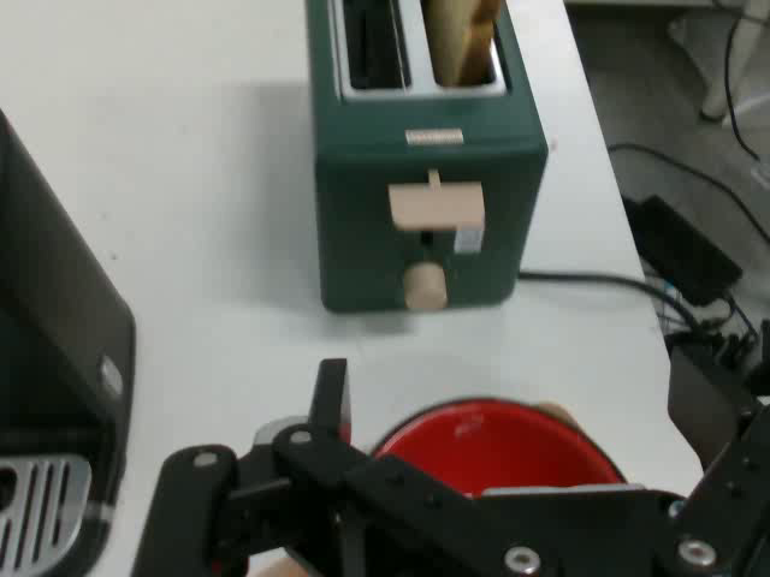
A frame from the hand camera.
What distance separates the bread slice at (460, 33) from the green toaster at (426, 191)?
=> About 10.7 centimeters.
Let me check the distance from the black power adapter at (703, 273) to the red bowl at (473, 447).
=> About 93.4 centimeters.
